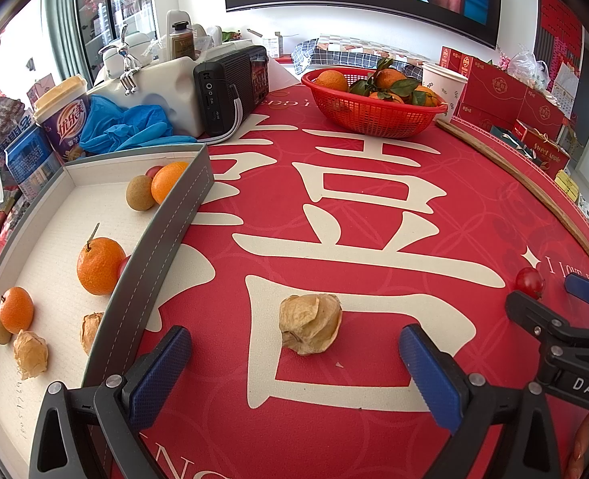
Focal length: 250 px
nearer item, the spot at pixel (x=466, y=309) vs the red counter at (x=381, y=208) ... The spot at pixel (x=466, y=309)
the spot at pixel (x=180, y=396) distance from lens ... 9.2 cm
